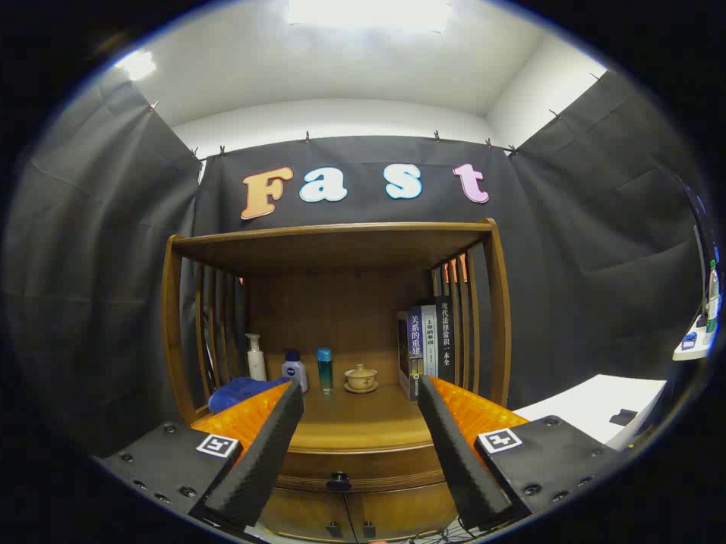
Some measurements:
Question: What is the depth value of the countertop at (355,424)? Round it.
Answer: Approx. 15 inches

Question: Quick one: depth of the lidded cup at (361,377)? Round it.
Answer: Approx. 22 inches

Question: I'd like the distance from the camera to the pump bottle at (256,357). Round it.
Answer: Approx. 23 inches

Question: So is the teal bottle at (324,369) further from the camera than 10 inches, would you say?
Answer: Yep

Question: Is the small white bottle at (295,371) set back farther from the camera than the wooden cabinet at (332,318)?
Answer: Nope

Question: Looking at this photo, would you say the spot at pixel (226,205) is nearer to the camera than the blue cloth at (241,391)?
Answer: Nope

Question: Quick one: depth of the spot at pixel (518,279)? Round it.
Answer: Approx. 43 inches

